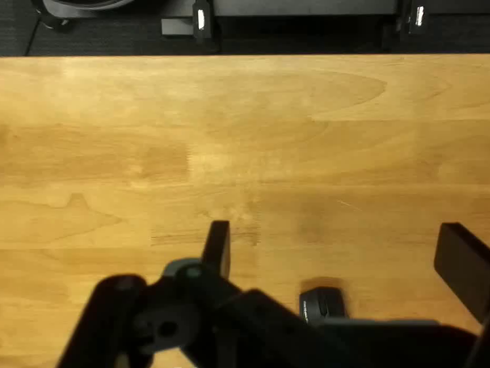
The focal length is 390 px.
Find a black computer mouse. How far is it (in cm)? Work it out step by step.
Position in the image: (321, 301)
Opposite edges: (300, 309), (343, 299)
Apparent size = sqrt((343 - 300)^2 + (309 - 299)^2) = 44 px
Real size: about 5.6 cm
Depth = focal length * real size / apparent size = 390 * 5.6 / 44 = 49.6 cm
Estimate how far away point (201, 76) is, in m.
0.431
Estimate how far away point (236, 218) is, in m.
0.473
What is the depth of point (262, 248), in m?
0.485
